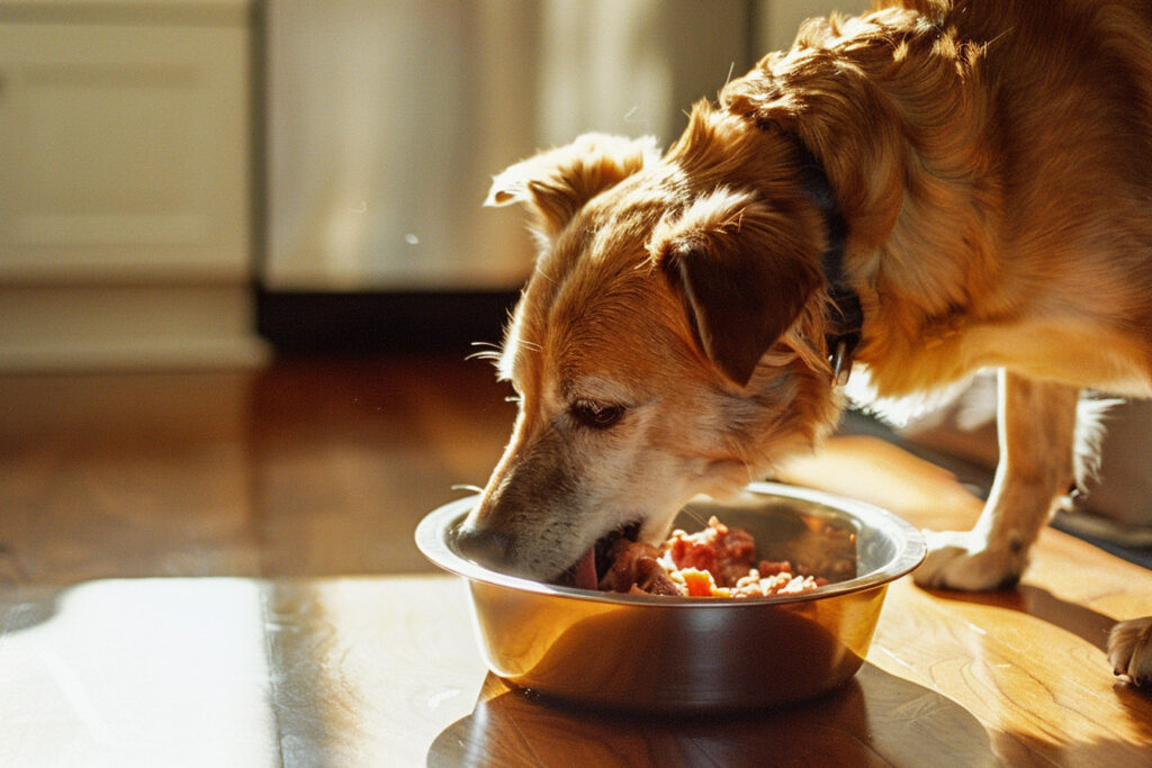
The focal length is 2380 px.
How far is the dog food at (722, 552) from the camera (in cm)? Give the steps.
Endpoints: (599, 586), (819, 586)
True span ≈ 10.4 cm
Apparent span = 819 − 599 = 220 px
Depth = focal length × true span ÷ apparent span = 2380 × 10.4 ÷ 220 = 112.5 cm
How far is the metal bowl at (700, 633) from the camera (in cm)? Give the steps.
Endpoints: (428, 560), (924, 538)
True span ≈ 21.4 cm
Apparent span = √((924 − 428)² + (560 − 538)²) = 496 px
Depth = focal length × true span ÷ apparent span = 2380 × 21.4 ÷ 496 = 102.7 cm
